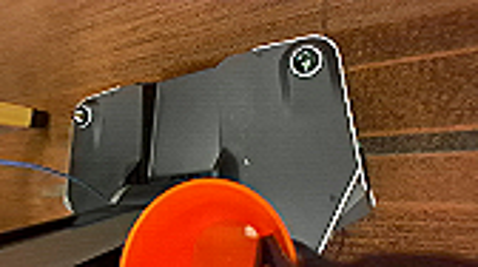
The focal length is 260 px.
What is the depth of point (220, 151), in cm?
47.4
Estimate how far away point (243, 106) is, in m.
0.475
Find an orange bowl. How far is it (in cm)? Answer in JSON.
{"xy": [203, 228], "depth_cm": 17.2}
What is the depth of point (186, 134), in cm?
56.0
